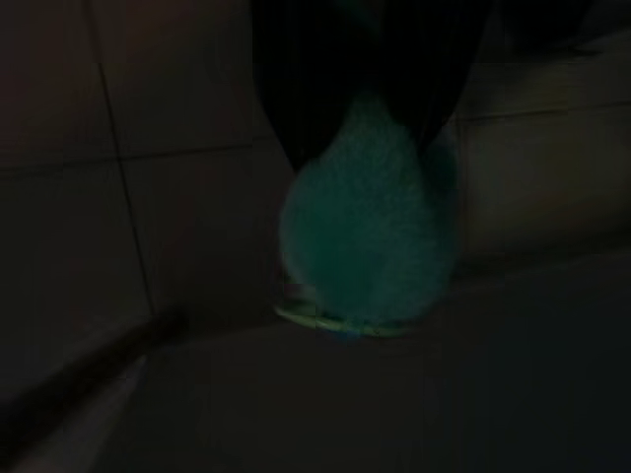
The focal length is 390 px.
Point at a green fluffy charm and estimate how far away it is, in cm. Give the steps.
Location: (369, 216)
Opposite edges: (368, 90), (368, 333)
Size in the image = 333 - 90 = 243 px
True size ≈ 5.5 cm
Depth = focal length * true size / size in the image = 390 * 5.5 / 243 = 8.8 cm
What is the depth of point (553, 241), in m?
0.818
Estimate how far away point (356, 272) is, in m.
0.089
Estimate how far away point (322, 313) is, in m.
0.095
